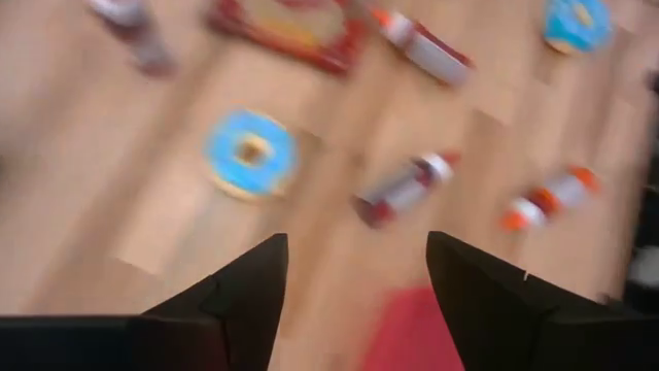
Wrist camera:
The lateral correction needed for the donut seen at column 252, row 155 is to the left.
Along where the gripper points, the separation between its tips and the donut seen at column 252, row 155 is 19.5 cm.
